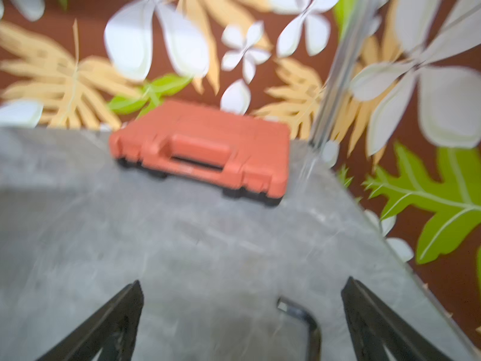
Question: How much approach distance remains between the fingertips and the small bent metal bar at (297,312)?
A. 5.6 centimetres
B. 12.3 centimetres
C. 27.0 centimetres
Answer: A

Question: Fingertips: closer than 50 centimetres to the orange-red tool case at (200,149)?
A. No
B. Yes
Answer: B

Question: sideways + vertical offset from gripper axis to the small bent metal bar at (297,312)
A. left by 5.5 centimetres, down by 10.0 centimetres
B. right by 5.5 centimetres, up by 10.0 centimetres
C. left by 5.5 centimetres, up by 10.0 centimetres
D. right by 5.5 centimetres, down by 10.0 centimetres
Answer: D

